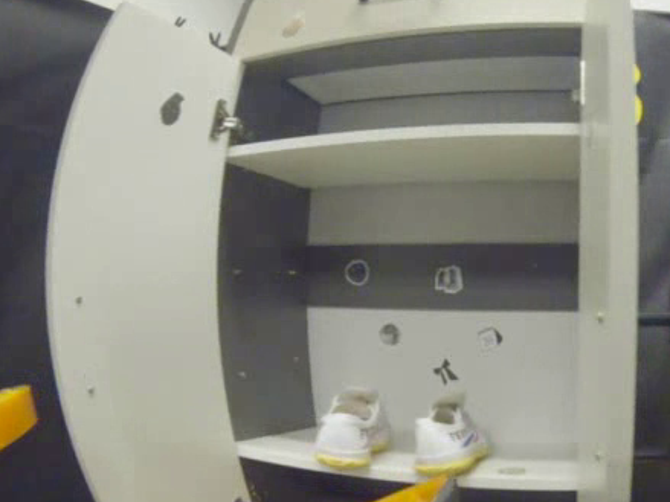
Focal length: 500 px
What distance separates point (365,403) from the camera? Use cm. About 64.7 cm.
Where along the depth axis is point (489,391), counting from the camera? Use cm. 75.0 cm.
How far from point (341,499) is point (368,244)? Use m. About 0.529 m, straight-line.
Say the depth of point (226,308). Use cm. It's about 68.8 cm away.
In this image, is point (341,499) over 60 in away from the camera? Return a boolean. False
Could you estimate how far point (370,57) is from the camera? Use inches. About 26.3 in.
